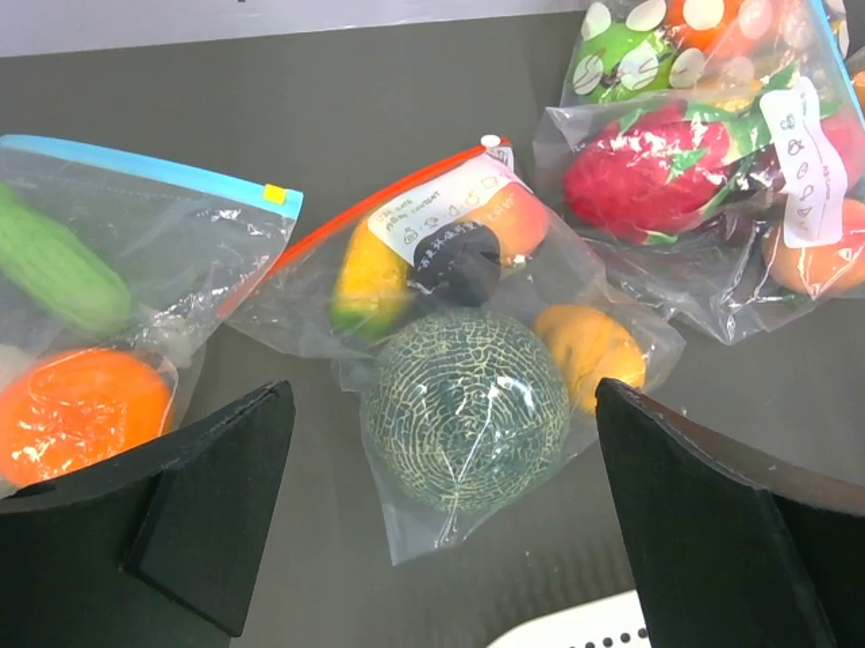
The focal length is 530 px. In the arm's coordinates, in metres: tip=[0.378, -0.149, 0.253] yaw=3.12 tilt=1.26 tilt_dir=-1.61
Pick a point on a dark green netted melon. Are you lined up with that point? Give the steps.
Dark green netted melon: at (466, 411)
Spot straight below the gripper: (428, 459)
Offset right in the image ≈ 0.020 m
Offset up in the image ≈ 0.022 m
Image right, in the arm's axes = (cos(yaw), sin(yaw)) = (cos(3.12), sin(3.12)) = (-1.000, 0.022)
Image up, in the arm's axes = (-sin(yaw), cos(yaw)) = (-0.022, -1.000)
Move = offset right · image right + offset up · image up = 0.020 · (-1.000, 0.022) + 0.022 · (-0.022, -1.000) = (-0.020, -0.022) m
Target = tip + move = (0.378, -0.149) + (-0.020, -0.022) = (0.358, -0.171) m
Distance to move = √((-0.020)² + (-0.022)²) = 0.030 m
Lined up (within 0.02 m)? 0.030 ≥ 0.02, so no
